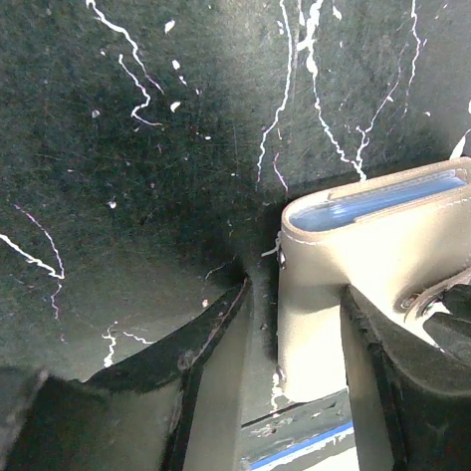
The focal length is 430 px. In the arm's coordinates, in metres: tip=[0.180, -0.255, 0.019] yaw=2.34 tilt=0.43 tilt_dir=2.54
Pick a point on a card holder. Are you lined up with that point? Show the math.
Card holder: at (382, 234)
Going straight down, the gripper lands at: (293, 287)
Offset right in the picture ≈ 0.025 m
Offset up in the picture ≈ 0.026 m
Picture right, in the arm's axes = (cos(yaw), sin(yaw)) = (cos(2.34), sin(2.34)) = (-0.696, 0.718)
Picture up, in the arm's axes = (-sin(yaw), cos(yaw)) = (-0.718, -0.696)
Move = offset right × picture right + offset up × picture up = 0.025 × (-0.696, 0.718) + 0.026 × (-0.718, -0.696) = (-0.036, 0.000) m
New position = tip + move = (0.180, -0.255) + (-0.036, 0.000) = (0.144, -0.255) m
Length of the move = √((-0.036)² + 0.000²) = 0.036 m
Lined up (within 0.02 m)? 0.036 ≥ 0.02, so no
